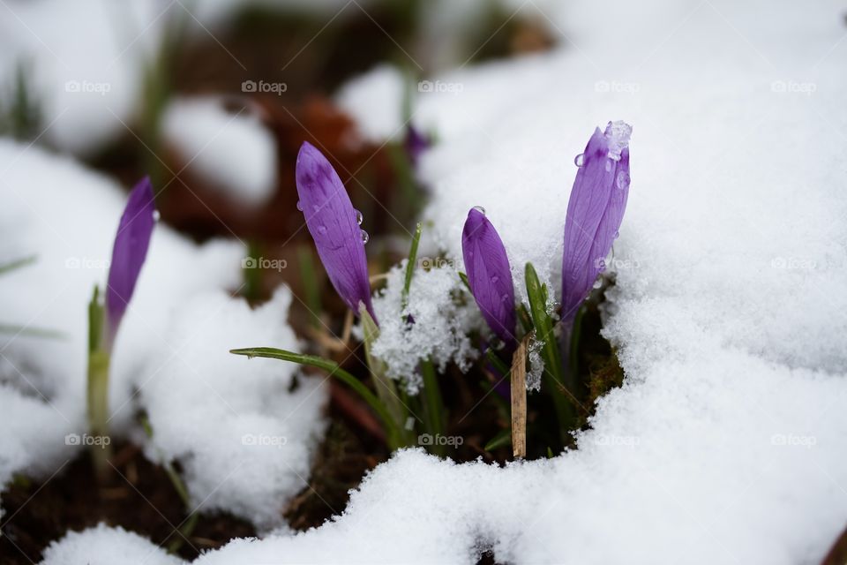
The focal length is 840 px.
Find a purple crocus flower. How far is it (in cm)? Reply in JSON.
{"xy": [594, 212], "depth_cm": 14.2}
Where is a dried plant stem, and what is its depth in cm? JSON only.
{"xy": [519, 400], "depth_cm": 15.4}
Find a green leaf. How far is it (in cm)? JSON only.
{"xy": [549, 351], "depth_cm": 15.1}
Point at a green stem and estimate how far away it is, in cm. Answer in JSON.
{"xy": [97, 383], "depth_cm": 17.8}
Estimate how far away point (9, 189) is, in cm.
22.1
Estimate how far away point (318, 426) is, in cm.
18.2
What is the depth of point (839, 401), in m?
0.134
